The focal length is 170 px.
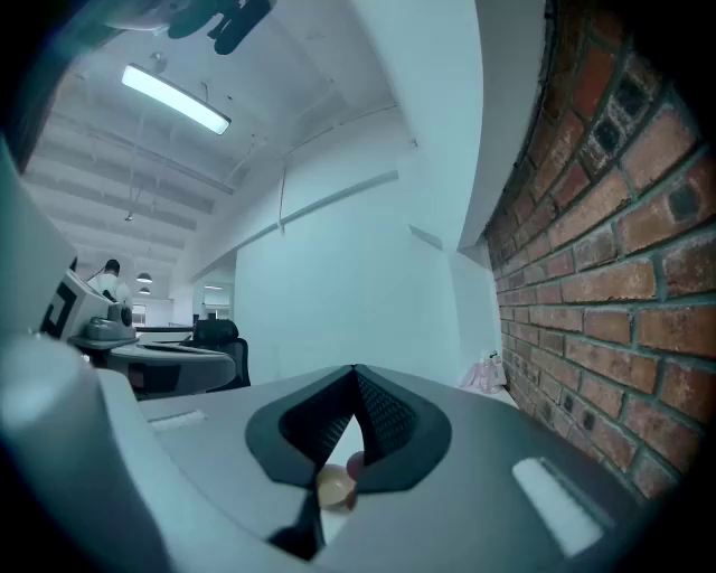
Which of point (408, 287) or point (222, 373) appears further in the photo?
point (408, 287)

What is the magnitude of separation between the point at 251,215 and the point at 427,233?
2076mm

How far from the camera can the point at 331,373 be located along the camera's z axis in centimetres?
9.5

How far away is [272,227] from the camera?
1.648 m

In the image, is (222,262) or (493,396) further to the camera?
(222,262)

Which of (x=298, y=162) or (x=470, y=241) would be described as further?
(x=298, y=162)

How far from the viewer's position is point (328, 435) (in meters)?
0.076

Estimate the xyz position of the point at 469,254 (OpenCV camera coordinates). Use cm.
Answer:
(56.1, -13.6, 74.3)

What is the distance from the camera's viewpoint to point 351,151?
129.0cm

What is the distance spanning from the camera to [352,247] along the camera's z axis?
1205 millimetres

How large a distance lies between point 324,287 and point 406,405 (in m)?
1.237

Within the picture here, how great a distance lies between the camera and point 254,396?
0.206ft

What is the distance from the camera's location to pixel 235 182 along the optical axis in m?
2.211

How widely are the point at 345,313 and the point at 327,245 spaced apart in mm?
554

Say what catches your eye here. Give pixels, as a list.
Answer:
- bowl (332, 488)

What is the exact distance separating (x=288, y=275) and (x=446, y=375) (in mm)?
1426

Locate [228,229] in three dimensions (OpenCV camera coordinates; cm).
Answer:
(-192.2, -78.4, 212.8)

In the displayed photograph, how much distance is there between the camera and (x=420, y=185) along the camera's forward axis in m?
0.907
